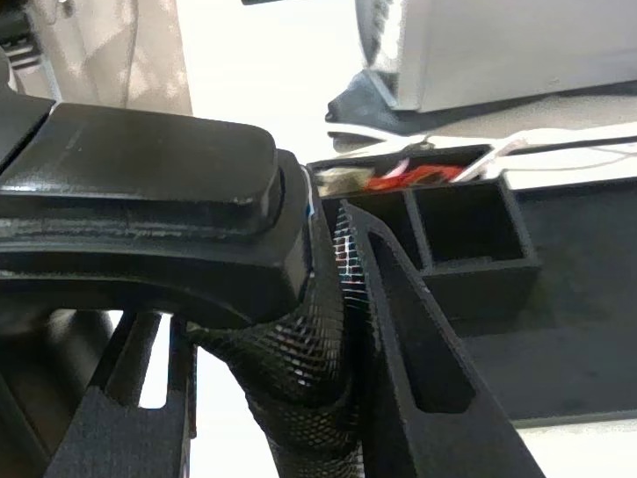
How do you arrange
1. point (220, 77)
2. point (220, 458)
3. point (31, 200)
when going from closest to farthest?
1. point (31, 200)
2. point (220, 458)
3. point (220, 77)

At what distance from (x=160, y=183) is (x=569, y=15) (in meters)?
0.67

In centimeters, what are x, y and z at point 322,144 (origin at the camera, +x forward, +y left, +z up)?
(66.4, -0.2, 10.8)

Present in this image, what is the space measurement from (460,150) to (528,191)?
124mm

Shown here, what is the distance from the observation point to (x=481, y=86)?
67.0 cm

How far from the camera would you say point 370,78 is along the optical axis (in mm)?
713

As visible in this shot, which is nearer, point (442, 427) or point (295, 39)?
point (442, 427)

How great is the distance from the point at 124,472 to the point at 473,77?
2.153 ft

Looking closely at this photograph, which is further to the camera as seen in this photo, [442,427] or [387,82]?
[387,82]

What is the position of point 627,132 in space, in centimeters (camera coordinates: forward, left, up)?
(68.8, -33.7, 11.7)

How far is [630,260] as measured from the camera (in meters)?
0.54

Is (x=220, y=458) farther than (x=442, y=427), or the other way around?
(x=220, y=458)

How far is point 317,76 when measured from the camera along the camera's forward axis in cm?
78.7

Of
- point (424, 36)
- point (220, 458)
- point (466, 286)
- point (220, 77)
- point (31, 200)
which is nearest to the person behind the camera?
point (31, 200)

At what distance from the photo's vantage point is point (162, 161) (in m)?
0.08

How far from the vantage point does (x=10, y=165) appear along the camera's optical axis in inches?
3.03

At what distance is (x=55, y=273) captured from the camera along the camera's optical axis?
7.5 cm

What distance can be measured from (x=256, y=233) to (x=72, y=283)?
0.03 meters

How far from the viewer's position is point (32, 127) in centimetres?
8.6

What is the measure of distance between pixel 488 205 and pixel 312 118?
288mm

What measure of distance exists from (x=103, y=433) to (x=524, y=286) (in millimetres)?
439

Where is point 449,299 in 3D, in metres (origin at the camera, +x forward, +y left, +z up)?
(0.470, -0.102, -0.048)

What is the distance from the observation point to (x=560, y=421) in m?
0.43
